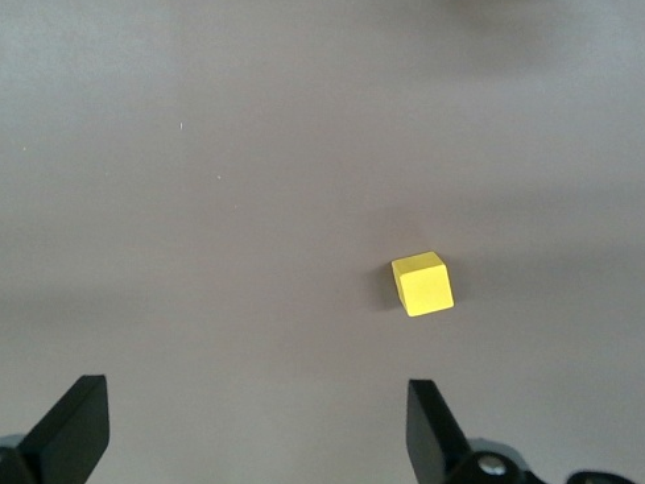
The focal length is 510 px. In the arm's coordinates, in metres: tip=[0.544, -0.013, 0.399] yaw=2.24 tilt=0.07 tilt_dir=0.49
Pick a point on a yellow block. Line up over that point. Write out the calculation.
Yellow block: pixel (422, 284)
Where the gripper would land: (287, 192)
Error right in the picture ≈ 0.142 m
Error up in the picture ≈ -0.090 m
Picture right, in the arm's axes = (cos(yaw), sin(yaw)) = (cos(2.24), sin(2.24)) = (-0.620, 0.784)
Picture up, in the arm's axes = (-sin(yaw), cos(yaw)) = (-0.784, -0.620)
Move = error right × picture right + error up × picture up = 0.142 × (-0.620, 0.784) + (-0.090) × (-0.784, -0.620) = (-0.017, 0.167) m
Goal = tip + move = (0.544, -0.013) + (-0.017, 0.167) = (0.527, 0.154) m
Length of the move = √((-0.017)² + 0.167²) = 0.168 m
Lined up before moving (within 0.02 m)? 0.168 ≥ 0.02, so no
